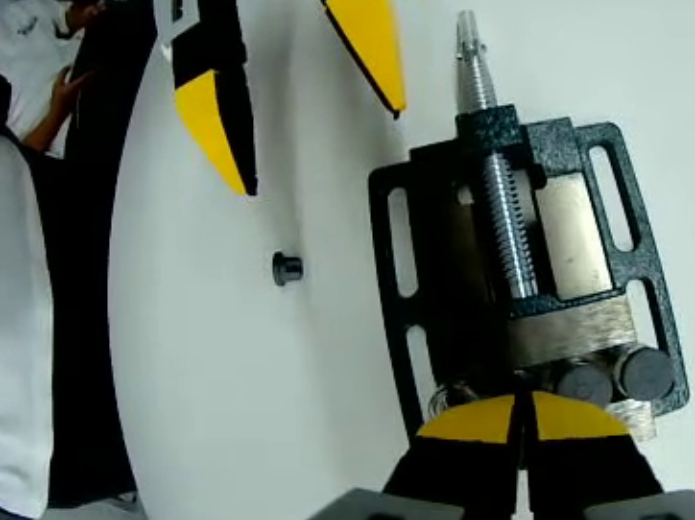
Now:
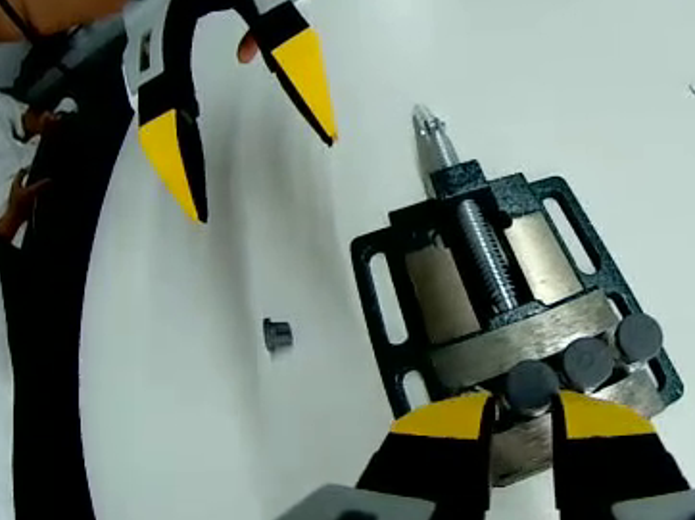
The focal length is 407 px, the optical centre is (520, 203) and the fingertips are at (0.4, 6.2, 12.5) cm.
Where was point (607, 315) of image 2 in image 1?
[625, 321]
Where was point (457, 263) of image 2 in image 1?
[476, 227]
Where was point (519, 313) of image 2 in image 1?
[531, 306]
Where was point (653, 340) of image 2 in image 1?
[661, 382]
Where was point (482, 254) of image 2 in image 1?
[503, 224]
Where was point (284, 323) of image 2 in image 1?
[296, 259]
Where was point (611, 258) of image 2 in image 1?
[652, 237]
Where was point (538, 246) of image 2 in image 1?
[570, 217]
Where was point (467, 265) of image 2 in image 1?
[486, 232]
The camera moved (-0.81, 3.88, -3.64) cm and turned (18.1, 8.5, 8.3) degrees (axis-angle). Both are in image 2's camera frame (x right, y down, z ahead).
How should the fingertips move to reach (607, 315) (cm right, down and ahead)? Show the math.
Same point in image 1: (625, 321)
Lens distortion: small
Without the rotation = (625, 321) rotated by (-18.1, -8.5, -8.3) degrees = (601, 458)
Disparity in y = 458 - 315 = 143 px
Pixels from centre = 458 - 203 = 255 px
Depth = (focal length · move down - pixels from centre · move ahead) / disparity = (407 · 3.88 - 255 · (-3.64)) / 143 = (1579.16 - (-928.2)) / 143 = 2507.36 / 143 = 17.5 cm
Right of the camera ≈ 3.9 cm
Down from the camera ≈ 5.1 cm
Offset = (right, down, depth) - fingertips = (3.9, 5.1, 17.5) - (0.4, 6.2, 12.5) = (3.5, -1.1, 5.0) cm
Between the fingers? no
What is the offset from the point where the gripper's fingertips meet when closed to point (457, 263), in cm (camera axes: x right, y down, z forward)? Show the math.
Same point in image 1: (476, 227)
Lens distortion: small
Without the rotation = (476, 227) rotated by (-18.1, -8.5, -8.3) degrees = (422, 377)
Disparity in y = 377 - 263 = 114 px
Pixels from centre = 377 - 203 = 174 px
Depth = (focal length · move down - pixels from centre · move ahead) / disparity = (407 · 3.88 - 174 · (-3.64)) / 114 = (1579.16 - (-633.36)) / 114 = 2212.52 / 114 = 19.4 cm
Right of the camera = (x - centre x) · depth / focal length = (457 - 520) · 19.4 / 407 = -3.0 cm
Down from the camera = (y - centre y) · depth / focal length = (263 - 203) · 19.4 / 407 = 2.9 cm
Offset = (right, down, depth) - fingertips = (-3.0, 2.9, 19.4) - (0.4, 6.2, 12.5) = (-3.4, -3.3, 6.9) cm
Between the fingers? no
